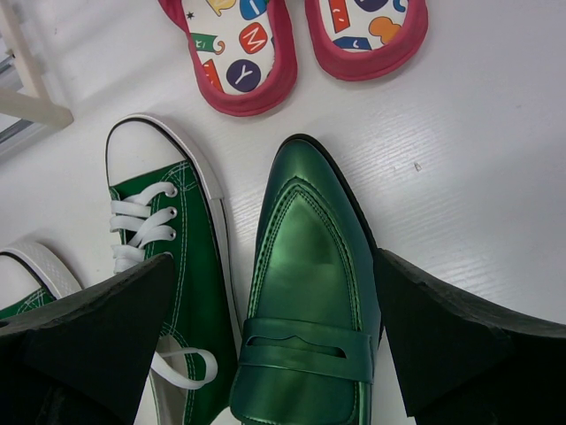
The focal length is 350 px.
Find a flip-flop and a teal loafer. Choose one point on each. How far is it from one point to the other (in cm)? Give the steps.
Flip-flop: at (364, 39), depth ≈ 24.1 cm
Teal loafer: at (313, 323), depth ≈ 22.8 cm
Gap in the image plane ≈ 19.6 cm
Depth gap = 24.1 − 22.8 = 1.3 cm
Distance = √(gap in the image plane² + depth gap²) = √(19.6² + 1.3²) = 19.6 cm
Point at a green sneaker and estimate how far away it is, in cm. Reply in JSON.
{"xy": [168, 210], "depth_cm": 27.0}
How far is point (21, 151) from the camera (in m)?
0.349
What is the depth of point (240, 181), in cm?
30.5
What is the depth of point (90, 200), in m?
0.335
